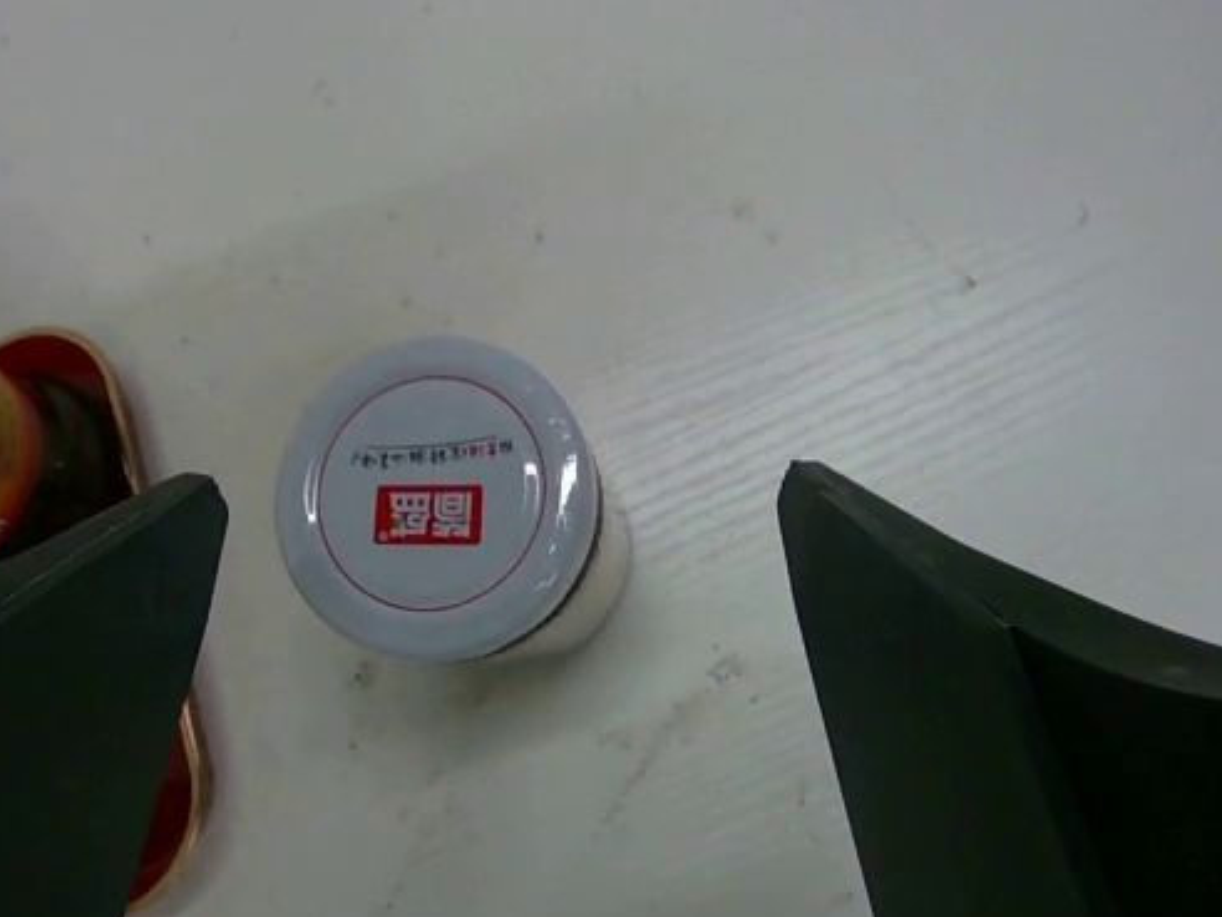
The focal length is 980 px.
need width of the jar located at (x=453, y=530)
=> roughly 60 millimeters
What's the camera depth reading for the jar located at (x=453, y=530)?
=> roughly 181 millimeters
